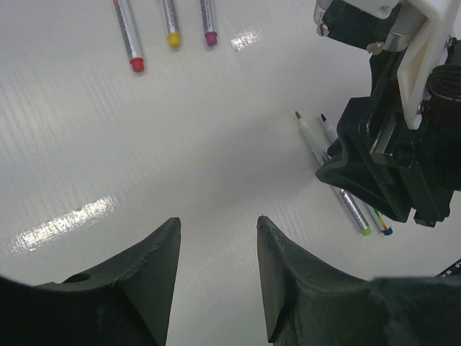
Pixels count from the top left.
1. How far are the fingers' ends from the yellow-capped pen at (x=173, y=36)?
157 millimeters
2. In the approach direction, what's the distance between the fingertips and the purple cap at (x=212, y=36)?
156 millimeters
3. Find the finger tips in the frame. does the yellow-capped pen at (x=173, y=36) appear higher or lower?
higher
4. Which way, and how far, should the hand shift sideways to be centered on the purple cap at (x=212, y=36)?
9 millimeters to the left
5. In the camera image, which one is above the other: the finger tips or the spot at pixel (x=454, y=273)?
the finger tips
